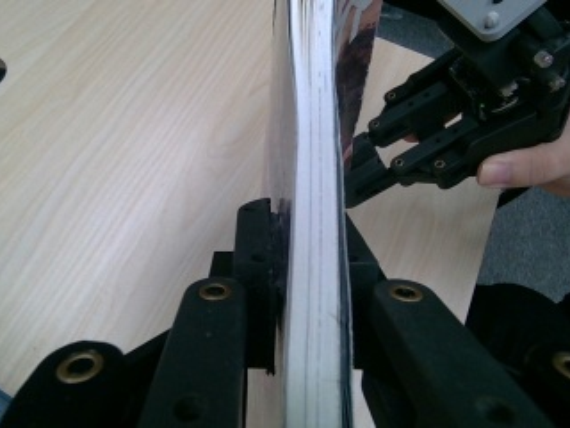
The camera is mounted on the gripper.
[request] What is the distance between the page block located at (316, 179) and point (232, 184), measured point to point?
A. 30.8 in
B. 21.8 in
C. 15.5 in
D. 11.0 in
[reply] D. 11.0 in
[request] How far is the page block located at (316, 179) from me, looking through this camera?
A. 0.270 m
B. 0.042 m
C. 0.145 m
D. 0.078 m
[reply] D. 0.078 m
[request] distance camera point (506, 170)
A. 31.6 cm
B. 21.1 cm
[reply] B. 21.1 cm
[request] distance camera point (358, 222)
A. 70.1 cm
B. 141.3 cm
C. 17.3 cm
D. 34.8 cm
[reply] D. 34.8 cm
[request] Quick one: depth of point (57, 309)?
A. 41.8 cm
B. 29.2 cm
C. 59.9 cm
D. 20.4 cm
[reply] B. 29.2 cm
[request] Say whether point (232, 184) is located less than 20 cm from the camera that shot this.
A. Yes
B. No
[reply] B. No
